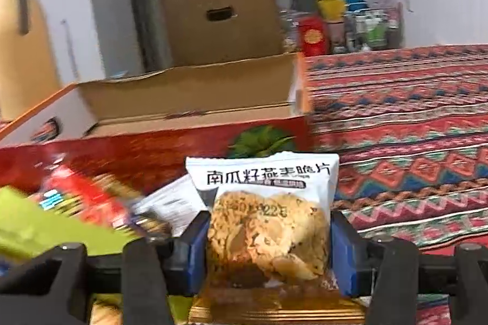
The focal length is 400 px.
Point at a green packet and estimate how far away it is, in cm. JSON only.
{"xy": [9, 227], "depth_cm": 19.2}
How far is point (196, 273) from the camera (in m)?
0.100
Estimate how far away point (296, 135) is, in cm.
30.7
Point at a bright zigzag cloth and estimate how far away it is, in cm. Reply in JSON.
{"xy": [457, 144], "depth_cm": 37.3}
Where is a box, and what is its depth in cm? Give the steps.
Pixel: (220, 22)
Edges: (167, 30), (278, 14)
Apparent size = √((278 − 167)² + (30 − 14)²) = 112 px
Physical size ≈ 36.5 cm
Distance = focal length × physical size ÷ apparent size = 400 × 36.5 ÷ 112 = 130.4 cm
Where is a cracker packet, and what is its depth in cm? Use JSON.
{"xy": [268, 234], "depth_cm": 12.2}
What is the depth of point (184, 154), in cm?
31.5
